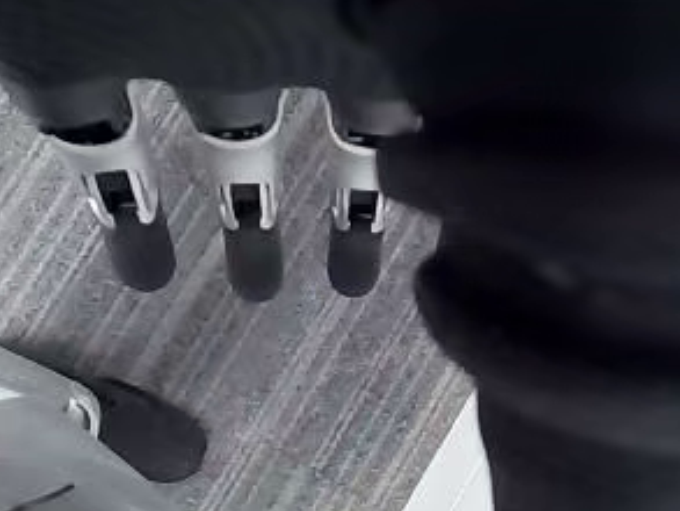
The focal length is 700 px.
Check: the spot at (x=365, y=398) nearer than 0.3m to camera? No.
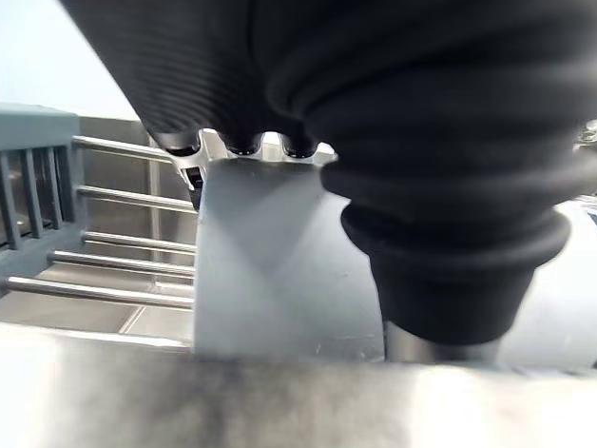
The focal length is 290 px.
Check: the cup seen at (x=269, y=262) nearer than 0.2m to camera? Yes.
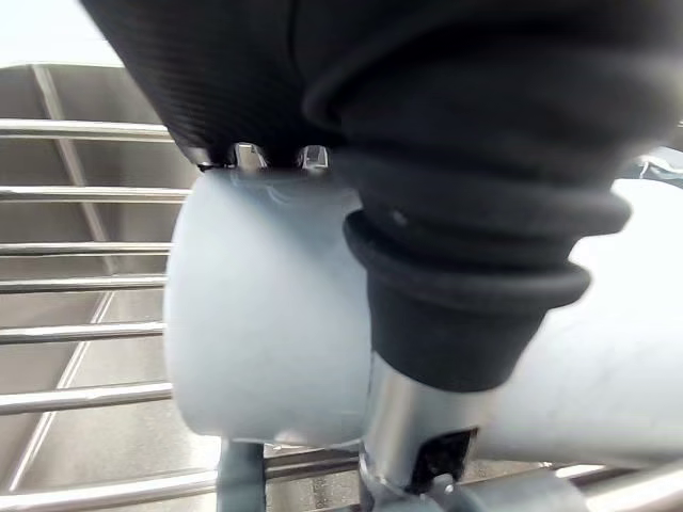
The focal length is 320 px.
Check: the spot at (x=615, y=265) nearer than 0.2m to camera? Yes.
